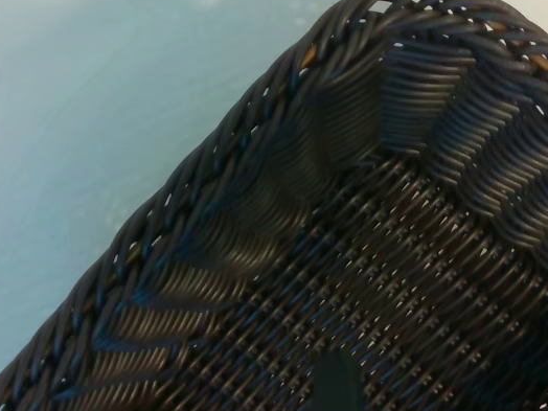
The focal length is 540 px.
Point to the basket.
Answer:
[340, 228]

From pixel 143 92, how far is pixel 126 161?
0.04 meters

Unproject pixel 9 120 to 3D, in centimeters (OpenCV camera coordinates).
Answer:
(-15.4, -4.9, 31.4)

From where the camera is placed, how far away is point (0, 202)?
1.039 ft

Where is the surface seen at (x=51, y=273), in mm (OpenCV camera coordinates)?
(-132, 40, 320)

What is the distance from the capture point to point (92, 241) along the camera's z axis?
1.043ft

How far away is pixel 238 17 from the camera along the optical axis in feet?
1.00

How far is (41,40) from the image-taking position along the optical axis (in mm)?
310

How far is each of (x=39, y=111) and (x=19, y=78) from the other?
0.02m

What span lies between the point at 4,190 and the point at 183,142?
110 millimetres

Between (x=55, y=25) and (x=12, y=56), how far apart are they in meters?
0.03

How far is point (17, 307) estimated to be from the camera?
0.32 meters

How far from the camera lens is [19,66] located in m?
0.31

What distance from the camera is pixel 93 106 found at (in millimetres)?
312

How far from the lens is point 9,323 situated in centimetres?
32.2
